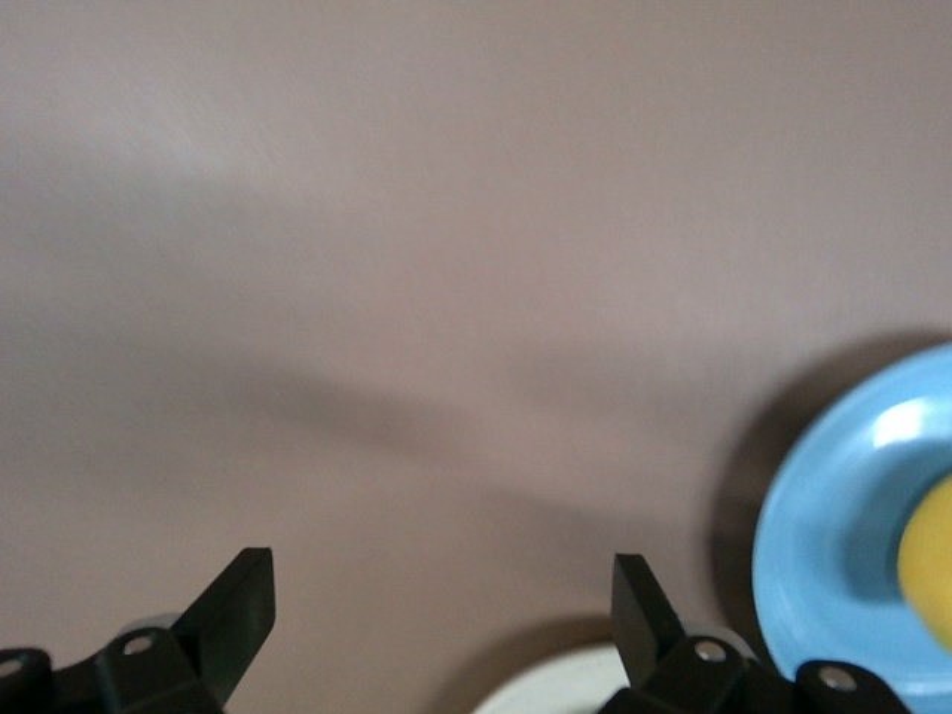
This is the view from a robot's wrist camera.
**How far do the arm's fingertips sit from the blue plate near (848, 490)? [centimetres] Tell me briefly.**
It measures 19.2 centimeters.

